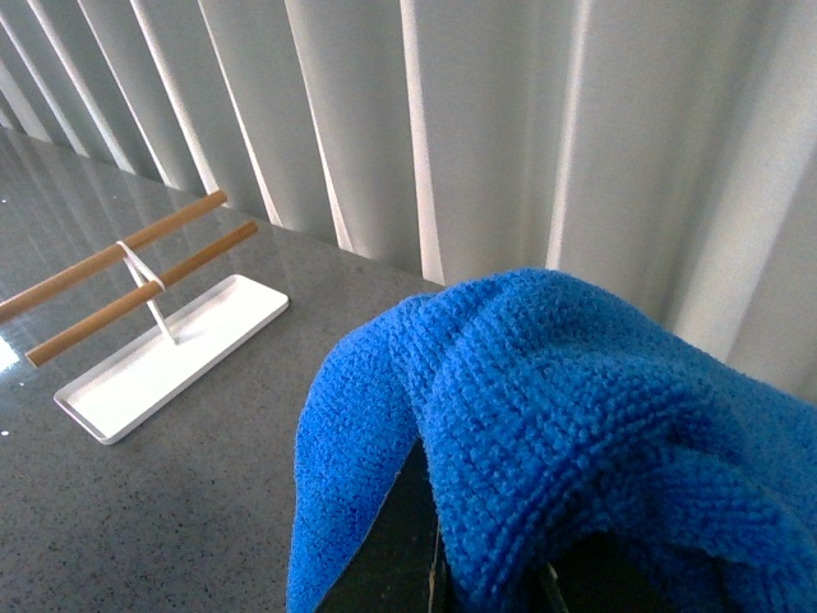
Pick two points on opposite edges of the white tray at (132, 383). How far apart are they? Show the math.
Physical size ~ 25.7 cm
Opposite edges: (78, 421), (274, 290)
Apparent size = sqrt((274 - 78)**2 + (421 - 290)**2) = 236 px
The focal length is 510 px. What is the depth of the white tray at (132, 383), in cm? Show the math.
Depth = focal length * physical size / apparent size = 510 * 25.7 / 236 = 55.5 cm
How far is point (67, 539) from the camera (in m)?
0.416
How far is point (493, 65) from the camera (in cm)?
46.7
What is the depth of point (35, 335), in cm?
64.4
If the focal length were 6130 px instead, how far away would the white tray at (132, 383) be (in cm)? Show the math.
Depth = focal length * physical size / apparent size = 6130 * 25.7 / 236 = 667.5 cm
